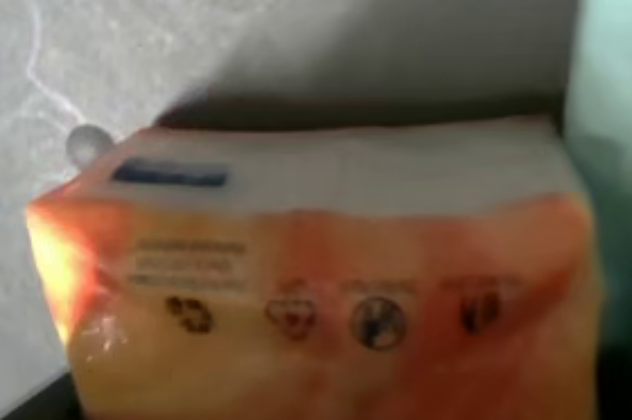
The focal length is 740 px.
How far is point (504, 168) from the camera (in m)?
0.07
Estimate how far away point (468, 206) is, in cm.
6.5
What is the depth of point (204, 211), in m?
0.07
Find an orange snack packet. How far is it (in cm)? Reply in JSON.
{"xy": [323, 287], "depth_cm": 6.3}
